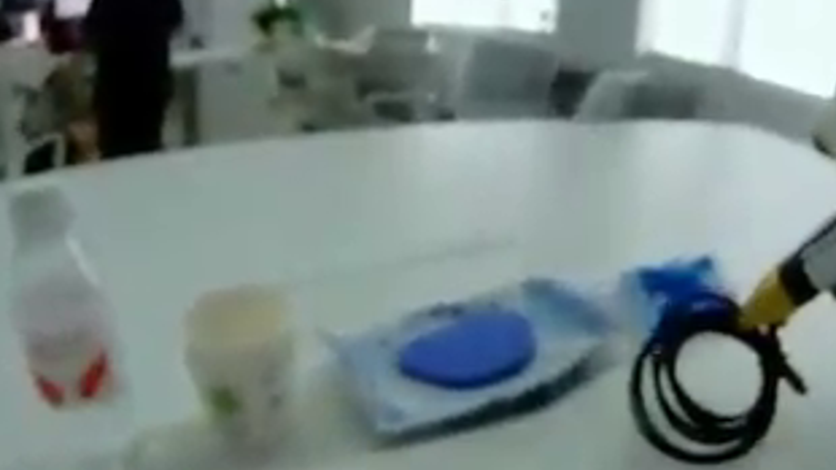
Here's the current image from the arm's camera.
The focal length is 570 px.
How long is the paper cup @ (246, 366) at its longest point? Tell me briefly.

around 0.090 meters

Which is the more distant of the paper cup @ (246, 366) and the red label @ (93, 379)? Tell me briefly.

The farther one is the paper cup.

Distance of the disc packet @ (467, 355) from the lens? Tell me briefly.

Around 0.408 meters.

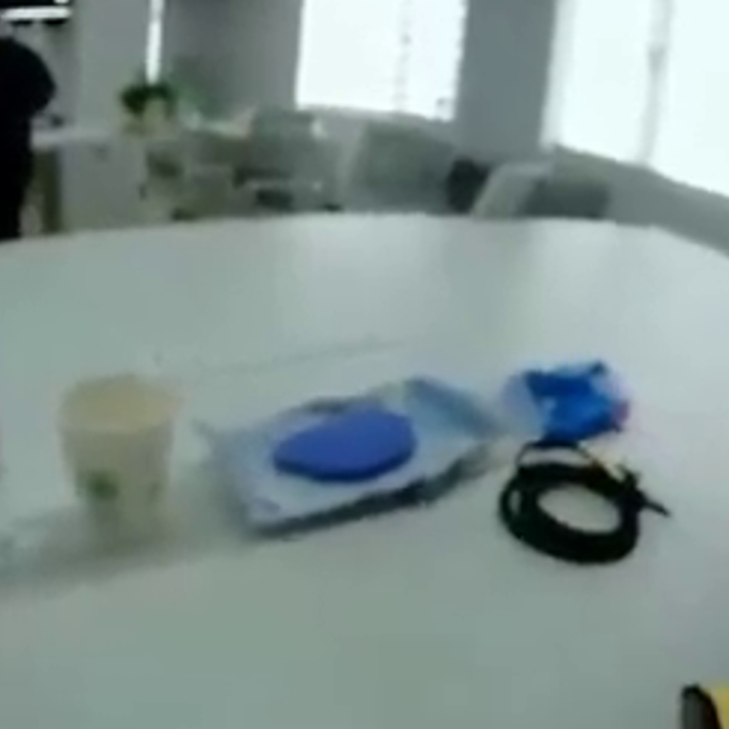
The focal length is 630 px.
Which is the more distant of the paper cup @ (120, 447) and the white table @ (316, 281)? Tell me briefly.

The farther one is the white table.

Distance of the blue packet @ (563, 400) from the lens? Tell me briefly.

Around 0.539 meters.

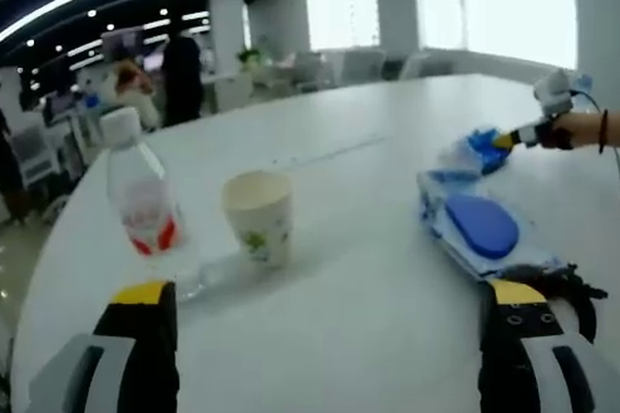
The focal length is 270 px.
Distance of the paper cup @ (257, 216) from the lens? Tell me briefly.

Around 0.207 meters.

